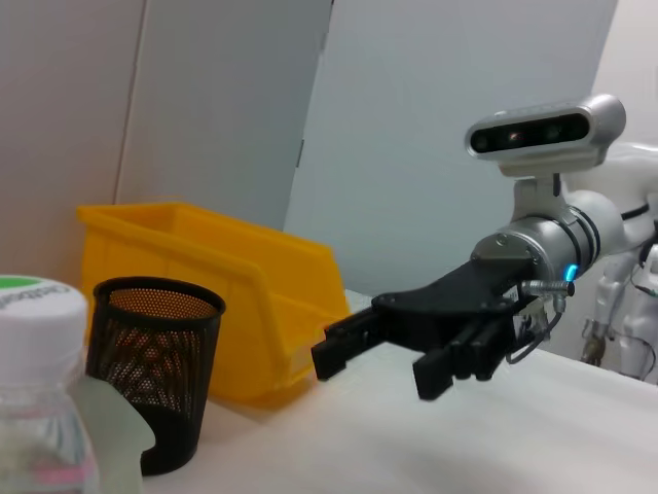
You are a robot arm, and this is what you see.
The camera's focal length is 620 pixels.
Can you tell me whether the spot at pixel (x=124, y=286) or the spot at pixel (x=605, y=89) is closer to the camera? The spot at pixel (x=124, y=286) is closest.
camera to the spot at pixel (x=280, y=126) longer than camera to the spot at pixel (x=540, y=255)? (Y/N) Y.
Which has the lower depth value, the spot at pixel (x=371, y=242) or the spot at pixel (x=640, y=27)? The spot at pixel (x=371, y=242) is closer to the camera.
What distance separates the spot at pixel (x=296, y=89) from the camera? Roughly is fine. Somewhere near 88 cm.
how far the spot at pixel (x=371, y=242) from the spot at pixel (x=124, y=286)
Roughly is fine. Approximately 58 cm.
